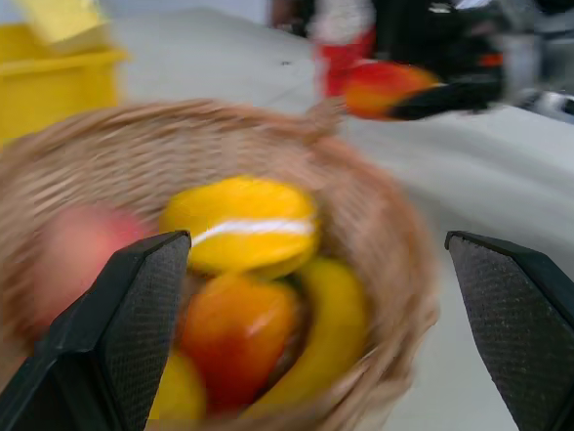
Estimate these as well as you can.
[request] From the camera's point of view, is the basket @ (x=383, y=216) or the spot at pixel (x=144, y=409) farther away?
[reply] basket @ (x=383, y=216)
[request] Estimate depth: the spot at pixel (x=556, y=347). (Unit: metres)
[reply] 0.063
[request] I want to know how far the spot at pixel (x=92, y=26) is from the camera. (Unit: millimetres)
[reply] 329
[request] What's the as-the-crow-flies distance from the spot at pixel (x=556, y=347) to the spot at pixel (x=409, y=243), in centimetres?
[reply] 12.1
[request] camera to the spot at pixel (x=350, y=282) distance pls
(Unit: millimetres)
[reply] 214
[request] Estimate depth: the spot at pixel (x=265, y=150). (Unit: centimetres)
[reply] 24.5
